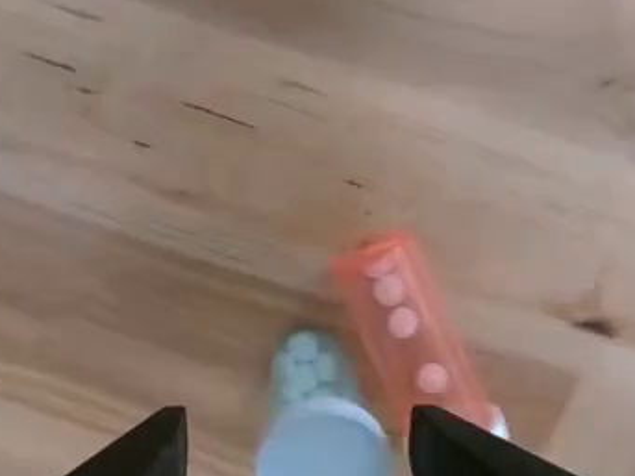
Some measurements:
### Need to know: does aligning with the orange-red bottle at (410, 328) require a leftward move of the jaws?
no

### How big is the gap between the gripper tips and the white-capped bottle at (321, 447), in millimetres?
4 mm

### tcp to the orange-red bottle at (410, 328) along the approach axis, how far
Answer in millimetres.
63 mm

